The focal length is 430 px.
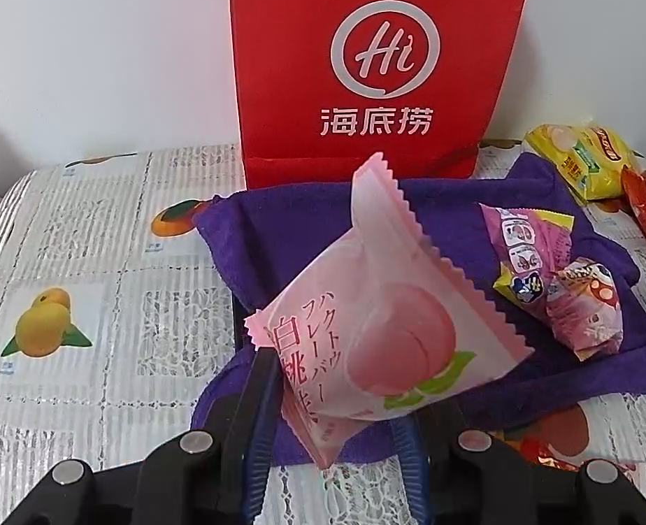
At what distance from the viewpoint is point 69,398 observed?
26.3 cm

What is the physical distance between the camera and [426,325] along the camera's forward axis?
7.7cm

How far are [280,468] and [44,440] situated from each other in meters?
0.171

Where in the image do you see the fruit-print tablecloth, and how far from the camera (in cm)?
[75,326], 30.2 cm

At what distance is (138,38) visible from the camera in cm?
35.7

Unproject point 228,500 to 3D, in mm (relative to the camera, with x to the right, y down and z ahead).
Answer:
(-17, 42, 67)

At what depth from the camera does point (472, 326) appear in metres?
0.073

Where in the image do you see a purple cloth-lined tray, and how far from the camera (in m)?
(284, 228), 0.358 m

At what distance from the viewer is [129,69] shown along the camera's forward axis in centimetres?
37.9

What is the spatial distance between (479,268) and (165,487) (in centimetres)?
33.8

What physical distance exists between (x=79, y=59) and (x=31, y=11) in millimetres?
80

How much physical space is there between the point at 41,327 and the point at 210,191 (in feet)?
0.685

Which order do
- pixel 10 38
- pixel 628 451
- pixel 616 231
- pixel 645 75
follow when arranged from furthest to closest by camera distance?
pixel 645 75 > pixel 616 231 > pixel 10 38 > pixel 628 451

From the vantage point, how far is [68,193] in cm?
39.9

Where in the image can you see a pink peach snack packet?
[382,319]

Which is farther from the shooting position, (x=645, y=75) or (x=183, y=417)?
(x=645, y=75)

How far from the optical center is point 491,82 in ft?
1.061

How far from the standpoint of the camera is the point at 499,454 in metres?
0.072

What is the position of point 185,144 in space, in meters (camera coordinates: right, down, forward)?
(-0.156, -0.133, 0.458)
